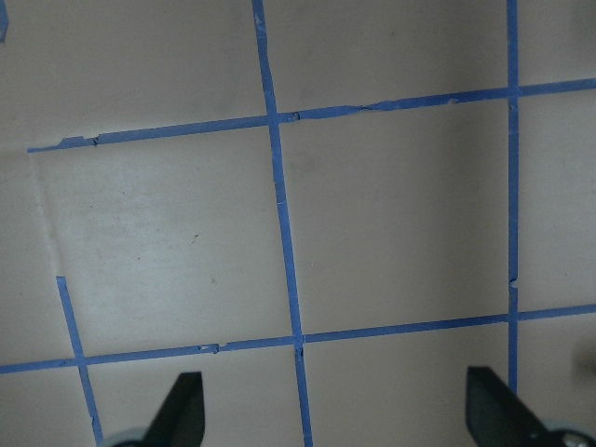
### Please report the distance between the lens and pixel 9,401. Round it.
About 50 centimeters

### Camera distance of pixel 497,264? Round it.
About 46 centimeters

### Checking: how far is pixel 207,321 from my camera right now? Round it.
About 48 centimeters

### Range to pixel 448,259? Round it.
About 46 centimeters

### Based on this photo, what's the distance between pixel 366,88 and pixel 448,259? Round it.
About 20 centimeters

